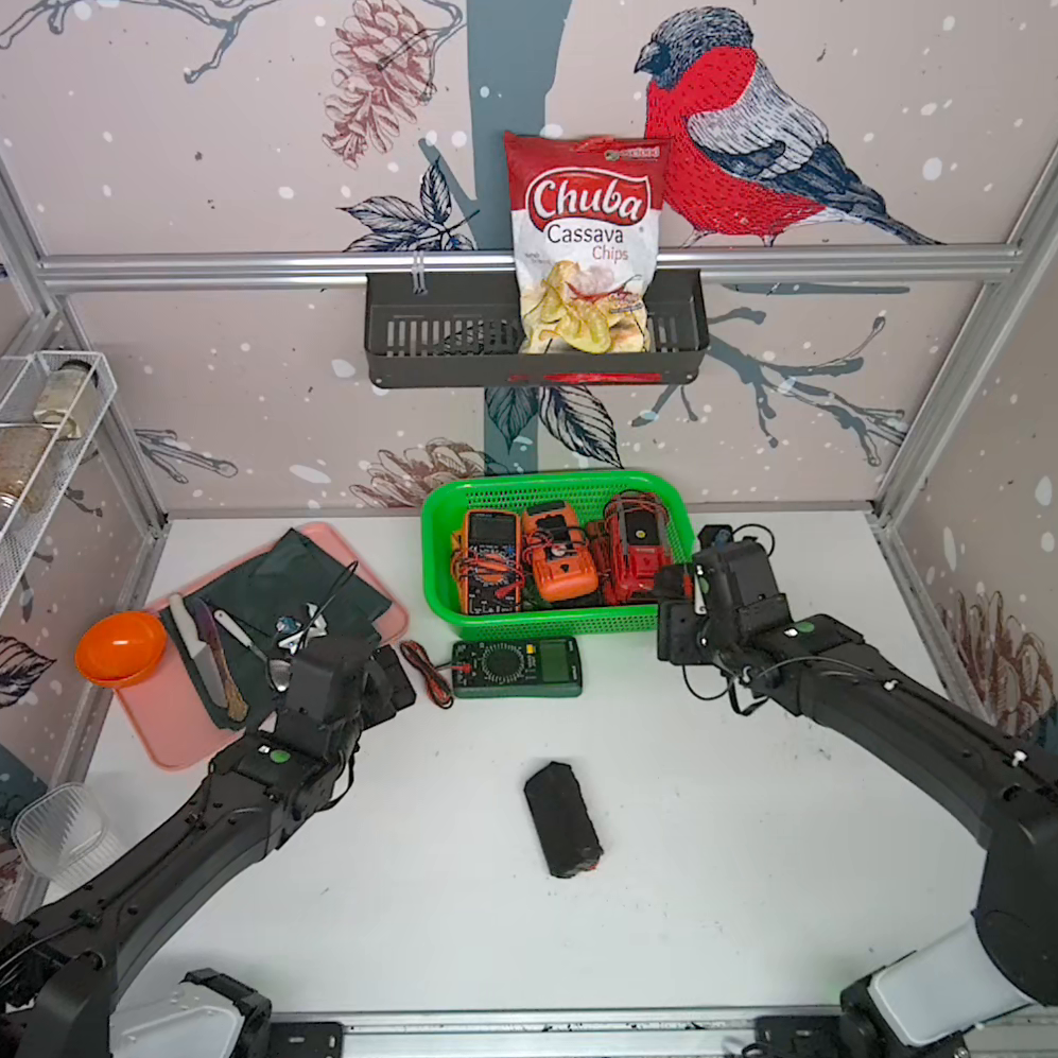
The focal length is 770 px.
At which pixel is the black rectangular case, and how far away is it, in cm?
(570, 840), 87.0 cm
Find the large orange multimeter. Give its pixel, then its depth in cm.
(562, 564), 104.5 cm
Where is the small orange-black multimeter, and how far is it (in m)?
(487, 547), 1.059 m
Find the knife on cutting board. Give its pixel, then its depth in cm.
(196, 623), 108.5 cm
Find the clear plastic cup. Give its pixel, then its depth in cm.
(50, 831), 93.5 cm
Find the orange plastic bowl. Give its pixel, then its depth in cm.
(122, 647), 103.1 cm
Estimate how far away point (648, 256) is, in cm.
86.3
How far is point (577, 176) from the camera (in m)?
0.826
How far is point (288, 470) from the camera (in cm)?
122.7
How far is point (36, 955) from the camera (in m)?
0.434
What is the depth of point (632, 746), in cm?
97.7
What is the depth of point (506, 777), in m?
0.951
